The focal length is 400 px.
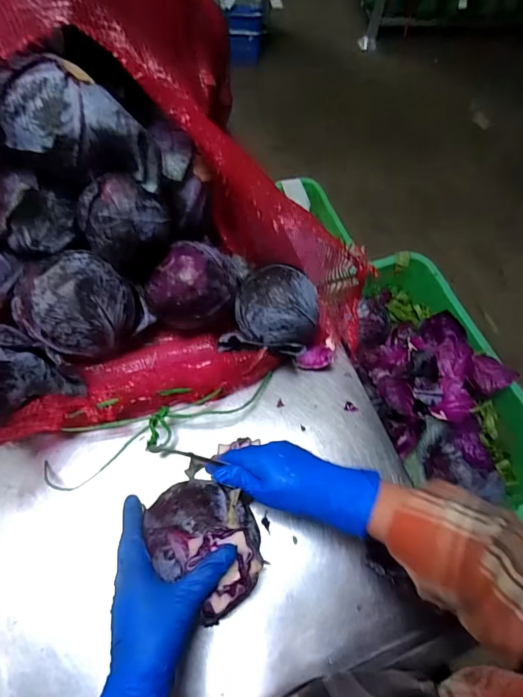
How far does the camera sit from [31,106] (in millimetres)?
403

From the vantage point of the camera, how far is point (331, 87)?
6.047 feet

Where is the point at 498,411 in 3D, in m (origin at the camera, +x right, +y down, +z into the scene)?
(0.508, 0.134, 0.853)

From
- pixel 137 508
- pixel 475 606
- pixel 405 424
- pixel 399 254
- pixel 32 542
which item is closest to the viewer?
pixel 475 606

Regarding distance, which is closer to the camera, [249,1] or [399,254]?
[399,254]

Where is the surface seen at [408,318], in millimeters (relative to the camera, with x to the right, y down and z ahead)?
(354, -72, 955)

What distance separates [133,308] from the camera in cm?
53.3

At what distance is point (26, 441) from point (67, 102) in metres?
0.39

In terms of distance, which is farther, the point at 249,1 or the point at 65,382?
the point at 249,1

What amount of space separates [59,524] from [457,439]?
2.350 ft

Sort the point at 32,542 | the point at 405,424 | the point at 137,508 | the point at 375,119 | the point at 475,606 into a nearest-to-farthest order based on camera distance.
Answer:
the point at 475,606 → the point at 137,508 → the point at 32,542 → the point at 405,424 → the point at 375,119

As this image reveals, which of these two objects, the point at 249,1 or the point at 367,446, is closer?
the point at 367,446

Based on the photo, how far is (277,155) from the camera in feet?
6.07

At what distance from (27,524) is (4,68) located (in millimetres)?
487

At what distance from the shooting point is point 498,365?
807mm

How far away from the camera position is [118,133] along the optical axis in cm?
41.4

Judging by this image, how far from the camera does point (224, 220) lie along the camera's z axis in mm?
540

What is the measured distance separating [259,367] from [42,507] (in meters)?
0.31

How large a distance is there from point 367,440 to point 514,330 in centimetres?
127.4

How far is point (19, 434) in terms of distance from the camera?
449mm

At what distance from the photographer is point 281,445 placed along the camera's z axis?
412 millimetres

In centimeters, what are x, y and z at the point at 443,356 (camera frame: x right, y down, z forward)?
(36.8, 1.6, 80.3)

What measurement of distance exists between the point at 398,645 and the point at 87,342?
48.9cm
